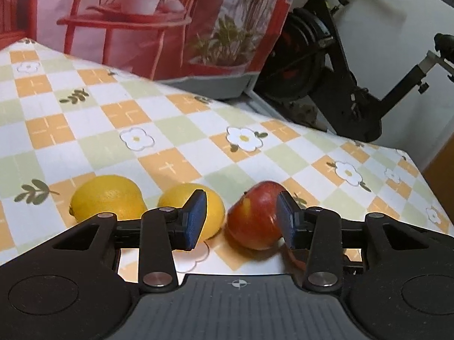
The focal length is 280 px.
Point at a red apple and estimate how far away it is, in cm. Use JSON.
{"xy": [252, 226], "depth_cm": 24.1}
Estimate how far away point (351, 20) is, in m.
1.353
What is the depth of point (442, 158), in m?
0.703
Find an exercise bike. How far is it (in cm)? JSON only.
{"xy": [294, 72], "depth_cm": 134.9}
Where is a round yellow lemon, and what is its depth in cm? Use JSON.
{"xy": [117, 194], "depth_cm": 20.4}
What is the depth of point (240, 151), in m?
0.383
